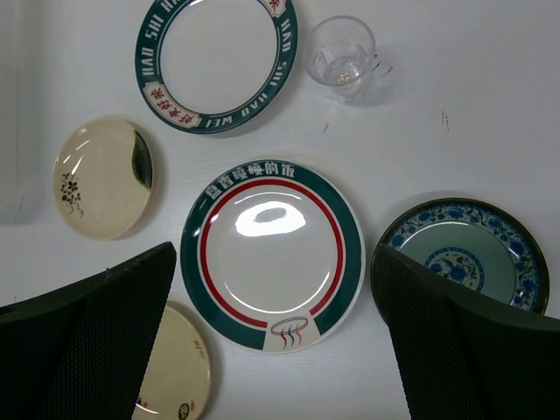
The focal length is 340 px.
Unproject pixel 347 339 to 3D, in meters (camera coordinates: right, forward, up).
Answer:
(0.061, 0.349, -0.134)

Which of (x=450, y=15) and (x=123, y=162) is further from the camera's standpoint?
(x=123, y=162)

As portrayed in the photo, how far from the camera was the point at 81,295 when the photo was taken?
0.089 metres

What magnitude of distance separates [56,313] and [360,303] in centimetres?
30.8

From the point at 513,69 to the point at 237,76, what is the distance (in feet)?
0.921

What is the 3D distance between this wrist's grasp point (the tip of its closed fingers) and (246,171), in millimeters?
228

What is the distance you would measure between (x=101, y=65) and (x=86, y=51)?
1.37 inches

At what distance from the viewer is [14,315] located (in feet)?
0.239

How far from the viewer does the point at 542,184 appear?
312mm

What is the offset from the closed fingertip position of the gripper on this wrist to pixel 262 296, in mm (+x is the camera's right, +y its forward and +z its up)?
(-22, 220, -76)

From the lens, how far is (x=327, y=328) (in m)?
0.336

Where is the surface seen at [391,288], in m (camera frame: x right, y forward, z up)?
(0.038, 0.127, -0.030)

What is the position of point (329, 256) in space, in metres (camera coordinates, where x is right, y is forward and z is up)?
(0.043, 0.352, -0.051)

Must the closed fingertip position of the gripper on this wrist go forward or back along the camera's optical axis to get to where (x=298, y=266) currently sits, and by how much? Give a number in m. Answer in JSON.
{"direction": "forward", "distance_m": 0.212}

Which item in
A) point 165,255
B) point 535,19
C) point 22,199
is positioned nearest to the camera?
point 165,255

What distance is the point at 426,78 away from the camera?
343mm

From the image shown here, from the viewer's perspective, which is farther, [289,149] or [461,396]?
[289,149]

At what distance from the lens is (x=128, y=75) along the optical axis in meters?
0.434

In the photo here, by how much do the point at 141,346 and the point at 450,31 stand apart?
38.0 cm

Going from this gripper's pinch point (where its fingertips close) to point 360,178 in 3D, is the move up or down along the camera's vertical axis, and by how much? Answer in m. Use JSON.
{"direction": "up", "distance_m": 0.049}

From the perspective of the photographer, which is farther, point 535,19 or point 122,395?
point 535,19

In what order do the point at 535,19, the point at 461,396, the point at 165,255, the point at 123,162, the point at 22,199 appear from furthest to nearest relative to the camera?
the point at 22,199, the point at 123,162, the point at 535,19, the point at 165,255, the point at 461,396

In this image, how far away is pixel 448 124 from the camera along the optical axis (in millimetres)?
335

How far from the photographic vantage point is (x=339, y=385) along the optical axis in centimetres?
34.9

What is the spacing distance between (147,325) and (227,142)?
0.968 feet

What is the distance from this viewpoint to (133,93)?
430mm

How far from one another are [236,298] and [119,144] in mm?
241
